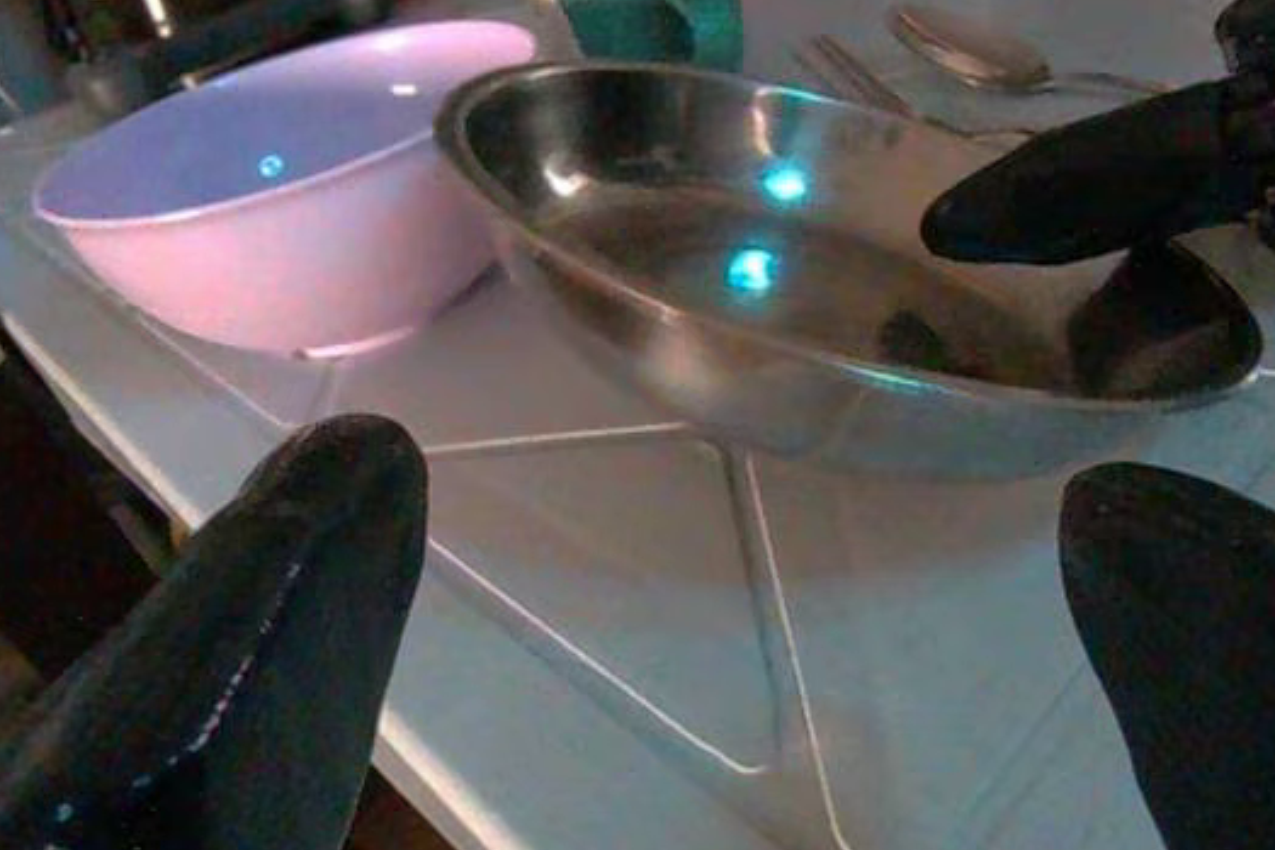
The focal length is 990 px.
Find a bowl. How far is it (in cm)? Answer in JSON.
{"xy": [710, 227], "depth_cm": 24.6}
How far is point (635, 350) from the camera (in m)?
0.146
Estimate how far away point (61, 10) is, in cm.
76.0
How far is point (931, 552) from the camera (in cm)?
17.5
